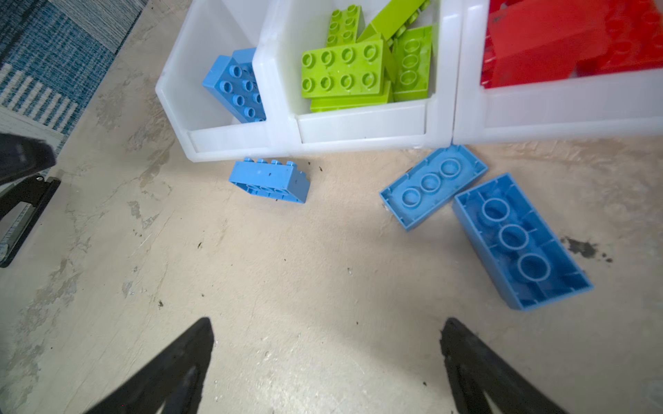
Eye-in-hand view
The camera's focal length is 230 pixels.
**In a Cartesian frame with y pointing up over the image, would subtracting the y of the blue brick at pixel column 275, row 180 from the y of the blue lego at pixel column 535, row 273 give a negative or positive number?
Options: positive | negative**
negative

**To drag the blue brick at pixel column 275, row 180 away from the blue lego at pixel column 535, row 273, should I pull it leftward in the picture?
Options: no | yes**
yes

**If the blue lego at pixel column 535, row 273 is dragged toward the blue brick at pixel column 275, row 180, which side of the blue lego at pixel column 535, row 273 leads, left or right?
Options: left | right**
left

**If the picture were mirrored top-to-bottom, would the blue lego at pixel column 535, row 273 then sit nearer the bottom edge than the blue brick at pixel column 275, row 180?
Options: no | yes**
no

